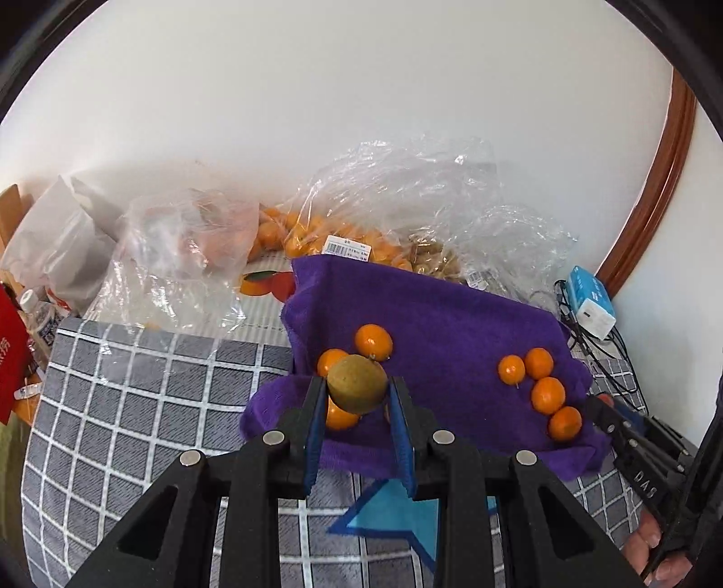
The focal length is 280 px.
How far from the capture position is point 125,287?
0.208m

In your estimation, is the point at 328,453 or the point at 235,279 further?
the point at 235,279

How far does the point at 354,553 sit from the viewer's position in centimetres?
14.2

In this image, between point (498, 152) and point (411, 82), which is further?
point (498, 152)

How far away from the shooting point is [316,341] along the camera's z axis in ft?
0.784

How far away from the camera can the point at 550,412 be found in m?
0.233

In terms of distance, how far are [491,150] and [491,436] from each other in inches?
15.08

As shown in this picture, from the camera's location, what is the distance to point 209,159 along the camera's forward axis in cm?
32.1

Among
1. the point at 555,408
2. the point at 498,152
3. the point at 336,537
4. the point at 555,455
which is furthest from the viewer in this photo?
the point at 498,152

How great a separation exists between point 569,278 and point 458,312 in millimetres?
387

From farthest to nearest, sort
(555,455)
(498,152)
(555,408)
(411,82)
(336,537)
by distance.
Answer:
(498,152) > (411,82) > (555,408) > (555,455) > (336,537)

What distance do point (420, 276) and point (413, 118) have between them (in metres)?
0.222

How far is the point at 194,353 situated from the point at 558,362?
412mm

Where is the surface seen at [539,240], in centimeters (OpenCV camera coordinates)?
(27.3, -10.9, 34.1)

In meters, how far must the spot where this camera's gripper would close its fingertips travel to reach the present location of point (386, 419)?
0.104

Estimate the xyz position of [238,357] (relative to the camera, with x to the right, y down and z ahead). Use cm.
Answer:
(-10.5, 3.8, 22.9)

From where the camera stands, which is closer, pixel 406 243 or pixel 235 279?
pixel 235 279

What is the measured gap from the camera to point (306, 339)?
225mm

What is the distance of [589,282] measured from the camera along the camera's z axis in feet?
1.333

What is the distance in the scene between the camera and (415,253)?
36.4 centimetres

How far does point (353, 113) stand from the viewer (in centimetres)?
29.9

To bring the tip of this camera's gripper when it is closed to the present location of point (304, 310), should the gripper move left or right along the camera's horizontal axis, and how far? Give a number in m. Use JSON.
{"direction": "left", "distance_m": 0.046}

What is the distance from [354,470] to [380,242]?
26.0 centimetres

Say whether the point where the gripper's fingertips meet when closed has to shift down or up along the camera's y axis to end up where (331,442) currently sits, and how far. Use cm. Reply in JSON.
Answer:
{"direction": "down", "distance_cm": 5.1}

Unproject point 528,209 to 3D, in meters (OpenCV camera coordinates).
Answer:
(0.252, -0.154, 0.334)

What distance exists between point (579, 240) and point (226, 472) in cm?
65.9

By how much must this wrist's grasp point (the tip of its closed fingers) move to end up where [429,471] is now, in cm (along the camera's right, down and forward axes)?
(2.0, 0.9, -6.4)
